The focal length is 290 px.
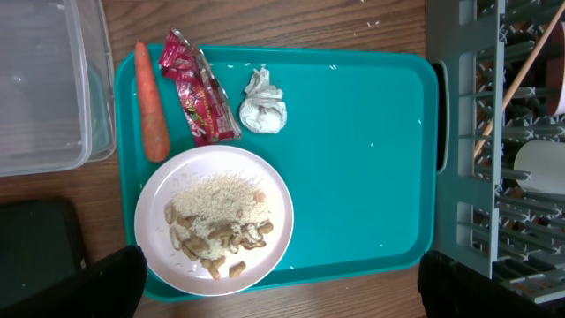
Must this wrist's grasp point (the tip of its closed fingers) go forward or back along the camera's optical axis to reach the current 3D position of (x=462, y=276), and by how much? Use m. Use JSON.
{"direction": "back", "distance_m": 0.021}

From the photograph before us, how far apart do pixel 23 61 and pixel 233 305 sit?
0.375m

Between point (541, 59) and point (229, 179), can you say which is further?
point (541, 59)

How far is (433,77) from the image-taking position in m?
0.392

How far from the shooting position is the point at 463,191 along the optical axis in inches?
14.65

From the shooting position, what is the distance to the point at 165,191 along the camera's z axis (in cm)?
33.7

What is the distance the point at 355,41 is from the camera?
383 millimetres

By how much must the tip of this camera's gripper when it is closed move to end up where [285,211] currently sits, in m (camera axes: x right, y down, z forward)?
(0.004, 0.032, 0.273)

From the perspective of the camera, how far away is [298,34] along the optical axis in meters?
0.366

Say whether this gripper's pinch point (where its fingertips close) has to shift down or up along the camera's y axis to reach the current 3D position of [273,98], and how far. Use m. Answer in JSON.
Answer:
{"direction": "up", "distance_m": 0.105}

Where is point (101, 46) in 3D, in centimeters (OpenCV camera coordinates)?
(-19.8, -12.4, 31.1)

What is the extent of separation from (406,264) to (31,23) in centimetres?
54.9

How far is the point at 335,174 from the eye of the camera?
0.392m

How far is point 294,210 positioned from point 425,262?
295 millimetres

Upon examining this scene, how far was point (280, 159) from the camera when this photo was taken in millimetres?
373

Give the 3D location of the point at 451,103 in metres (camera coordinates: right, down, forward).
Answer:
(0.224, -0.074, 0.378)

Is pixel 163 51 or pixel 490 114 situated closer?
pixel 163 51

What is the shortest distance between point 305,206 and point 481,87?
261mm

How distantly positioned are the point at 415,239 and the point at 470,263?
7.7 centimetres

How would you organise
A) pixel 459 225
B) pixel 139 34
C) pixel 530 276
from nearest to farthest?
1. pixel 139 34
2. pixel 459 225
3. pixel 530 276

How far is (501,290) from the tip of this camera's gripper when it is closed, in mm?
60

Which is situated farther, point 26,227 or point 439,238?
point 439,238

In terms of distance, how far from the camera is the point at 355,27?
0.381 meters

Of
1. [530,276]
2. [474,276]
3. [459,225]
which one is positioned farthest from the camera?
[530,276]

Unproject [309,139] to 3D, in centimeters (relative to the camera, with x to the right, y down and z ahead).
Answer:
(3.5, -2.7, 37.8)

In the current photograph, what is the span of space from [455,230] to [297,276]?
22.6cm

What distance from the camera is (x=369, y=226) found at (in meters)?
0.412
